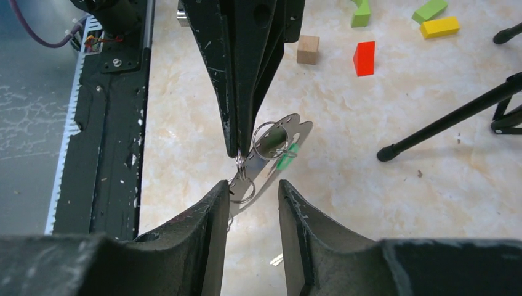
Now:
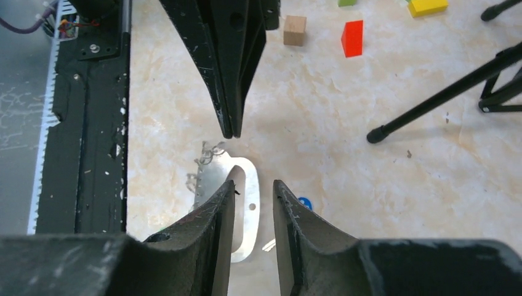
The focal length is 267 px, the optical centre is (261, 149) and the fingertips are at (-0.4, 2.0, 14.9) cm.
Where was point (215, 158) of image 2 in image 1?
[226, 171]
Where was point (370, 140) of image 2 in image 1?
[381, 159]
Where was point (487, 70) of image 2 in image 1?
[498, 94]
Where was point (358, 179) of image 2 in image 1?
[368, 196]
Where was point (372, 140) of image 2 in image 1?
[383, 159]
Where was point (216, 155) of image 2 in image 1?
[227, 168]
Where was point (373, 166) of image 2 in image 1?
[384, 185]
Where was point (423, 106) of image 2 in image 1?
[434, 126]
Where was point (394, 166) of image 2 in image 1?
[404, 185]
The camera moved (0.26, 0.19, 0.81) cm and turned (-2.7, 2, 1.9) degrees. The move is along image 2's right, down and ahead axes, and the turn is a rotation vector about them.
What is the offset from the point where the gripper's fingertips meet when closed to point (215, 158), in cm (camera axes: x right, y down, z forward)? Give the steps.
Match in image 1: (226, 171)
Lens distortion: small
Corrected for the turn = (226, 171) rotated by (2.7, -2, -1.9) degrees = (217, 160)
Shift in x = 217 - 215 = 2 px, too small to triangulate
Depth by eye ~ 35.5 cm
Right of the camera = (x - centre x) * depth / focal length = (215 - 261) * 35.5 / 267 = -6.1 cm
Down from the camera = (y - centre y) * depth / focal length = (158 - 149) * 35.5 / 267 = 1.2 cm
Offset = (right, down, depth) - fingertips = (-6.1, 1.2, 35.5) - (-0.4, 2.0, 14.9) = (-5.7, -0.8, 20.6) cm
If I closed now, would that point be between the fingertips? no
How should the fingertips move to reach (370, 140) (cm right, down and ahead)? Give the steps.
Match in image 1: (381, 159)
Lens distortion: small
Corrected for the turn = (381, 159) rotated by (2.7, -2, -1.9) degrees = (370, 143)
Shift in y = 143 - 140 = 3 px, too small to triangulate
Depth by eye ~ 35.0 cm
Right of the camera = (x - centre x) * depth / focal length = (370 - 261) * 35.0 / 267 = 14.3 cm
Down from the camera = (y - centre y) * depth / focal length = (140 - 149) * 35.0 / 267 = -1.2 cm
Offset = (right, down, depth) - fingertips = (14.3, -1.2, 35.0) - (-0.4, 2.0, 14.9) = (14.7, -3.2, 20.1) cm
If I closed now, would that point be between the fingertips? no
